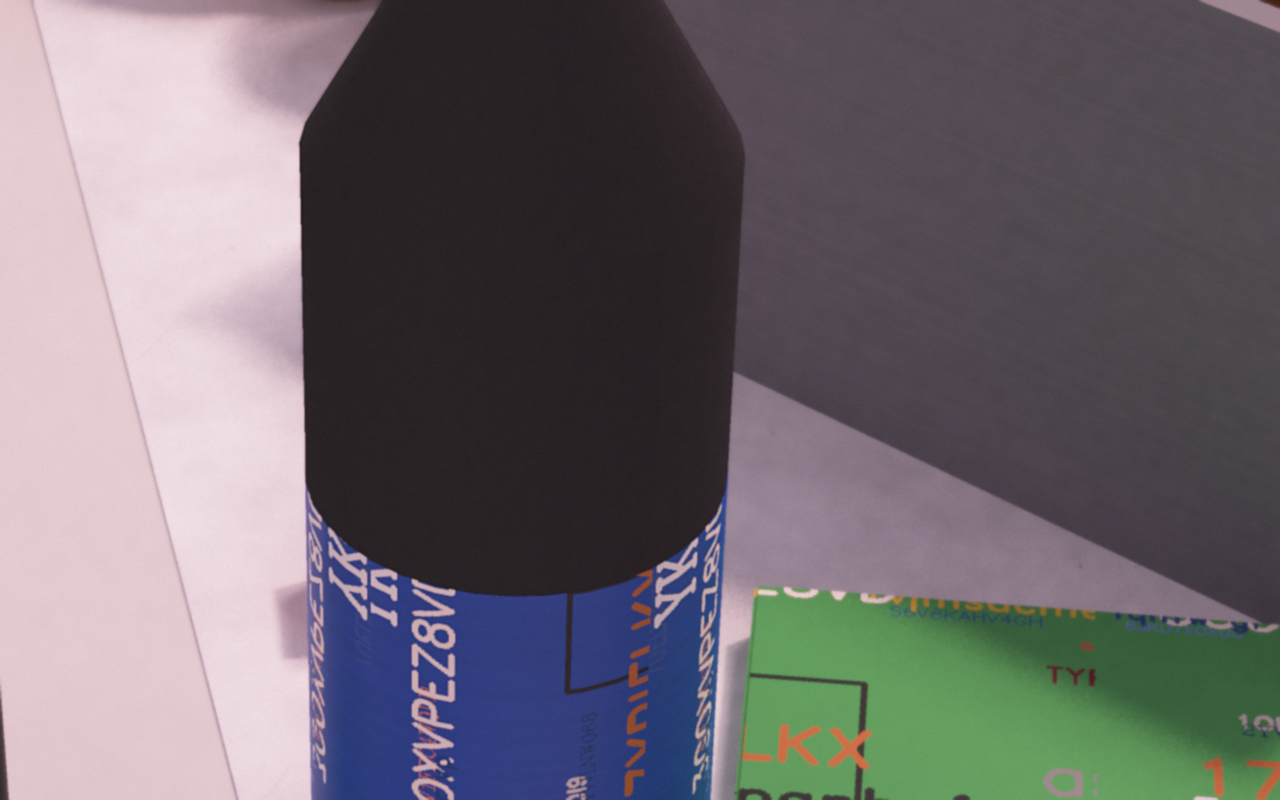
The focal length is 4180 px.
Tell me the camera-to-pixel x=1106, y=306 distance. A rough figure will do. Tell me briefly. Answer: Roughly 107 cm.
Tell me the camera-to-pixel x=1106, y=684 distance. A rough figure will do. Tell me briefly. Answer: Roughly 104 cm.
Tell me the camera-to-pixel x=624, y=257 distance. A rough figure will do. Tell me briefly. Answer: Roughly 79 cm.
